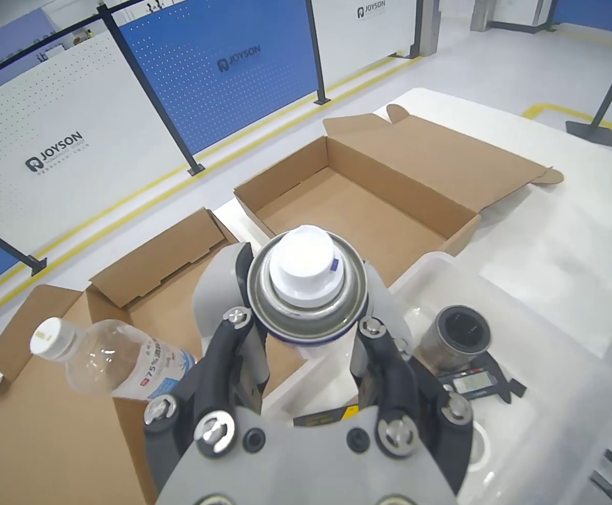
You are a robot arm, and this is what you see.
<question>Now find how far point (266, 428) is from the spray can at (306, 288). In m, please. Roughly is fine. Leave out the unit.</question>
<answer>0.05</answer>
<question>What's the range from the camera to point (266, 428), in m? Roughly is fine. Leave out the unit.</question>
<answer>0.06</answer>
<question>Taking 4.7 meters as the threshold, is point (79, 216) beyond it from the camera? (Y/N)</question>
<answer>N</answer>
<question>which one is more distant point (486, 160) or the spray can at (306, 288)</question>
<answer>point (486, 160)</answer>
<question>Estimate depth: point (313, 425). In m, please. Roughly is fine. Leave out the unit.</question>
<answer>0.26</answer>
